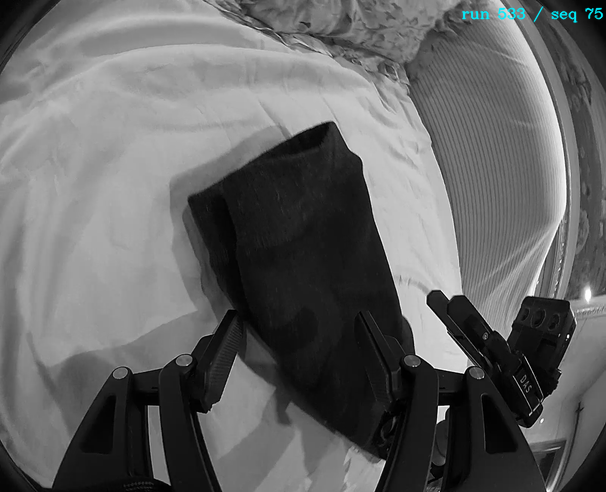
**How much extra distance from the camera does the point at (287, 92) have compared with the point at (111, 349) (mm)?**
84

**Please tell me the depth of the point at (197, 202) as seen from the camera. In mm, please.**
108

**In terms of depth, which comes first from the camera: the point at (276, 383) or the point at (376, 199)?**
point at (276, 383)

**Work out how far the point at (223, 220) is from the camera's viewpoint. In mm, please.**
113

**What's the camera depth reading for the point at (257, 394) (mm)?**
135

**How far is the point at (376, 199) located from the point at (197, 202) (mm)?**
204

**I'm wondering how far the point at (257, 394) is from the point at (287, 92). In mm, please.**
232

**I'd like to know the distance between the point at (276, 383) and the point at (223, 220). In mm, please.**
116

